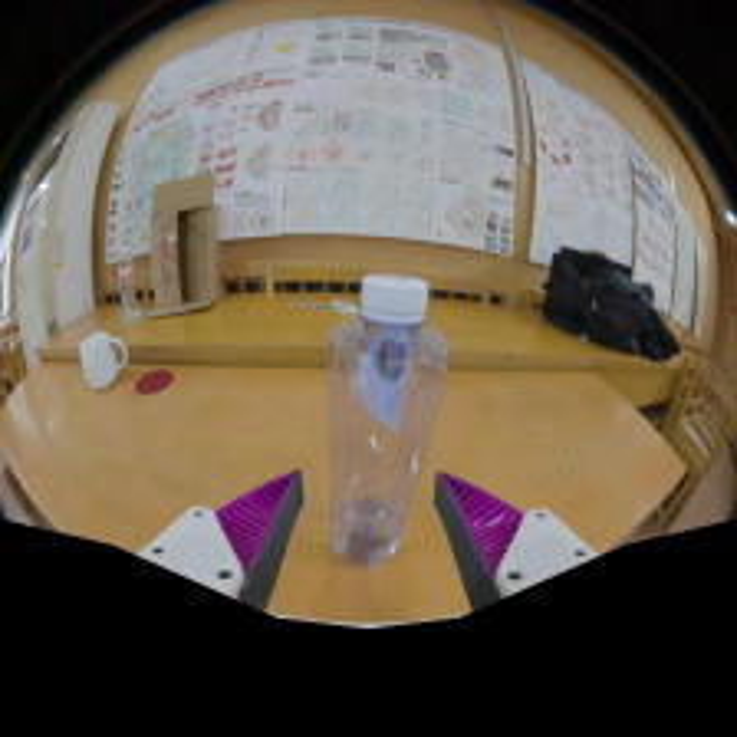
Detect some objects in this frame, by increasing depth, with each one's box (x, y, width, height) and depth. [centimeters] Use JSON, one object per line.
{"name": "clear plastic bottle", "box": [329, 276, 122, 290], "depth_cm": 12.6}
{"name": "red round coaster", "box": [135, 372, 39, 23], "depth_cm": 43.3}
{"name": "cardboard box", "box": [148, 174, 76, 142], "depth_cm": 68.2}

